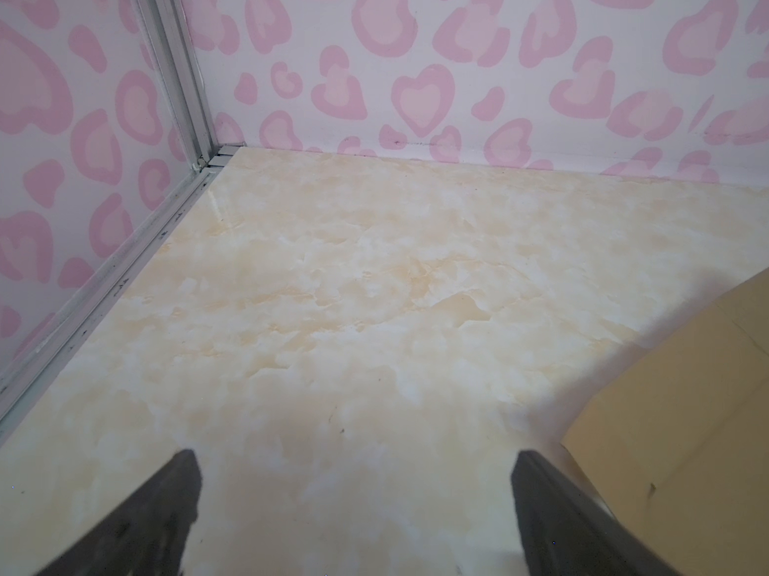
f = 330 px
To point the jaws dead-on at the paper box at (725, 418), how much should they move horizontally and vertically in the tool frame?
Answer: 224 millimetres right, 73 millimetres down
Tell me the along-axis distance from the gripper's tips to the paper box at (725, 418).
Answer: 80 millimetres
